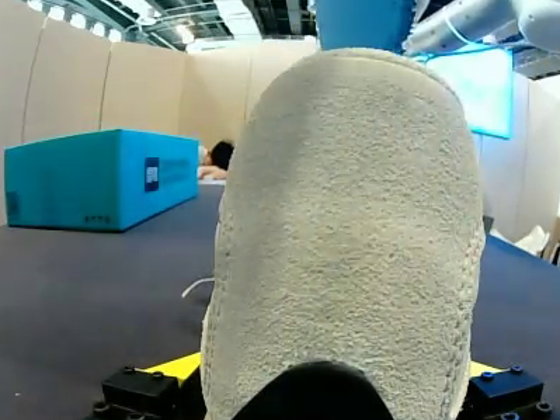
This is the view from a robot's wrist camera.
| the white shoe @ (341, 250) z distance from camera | 5.9 centimeters |
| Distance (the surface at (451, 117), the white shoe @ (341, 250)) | 4.4 centimeters |
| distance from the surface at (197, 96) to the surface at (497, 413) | 285.1 centimeters |
